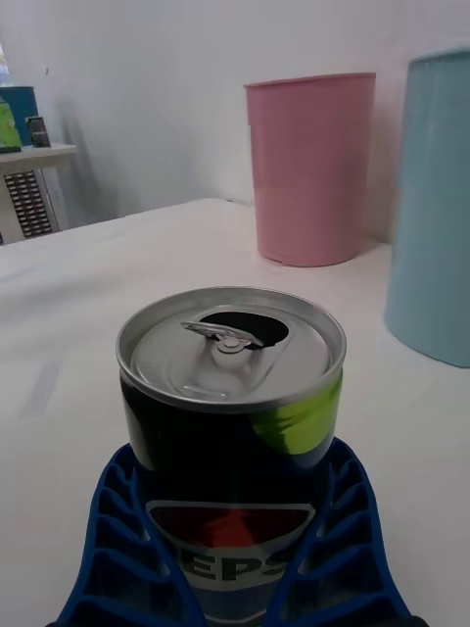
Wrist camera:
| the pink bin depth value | 45.7 cm |
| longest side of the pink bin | 22.1 cm |
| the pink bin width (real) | 14.6 cm |
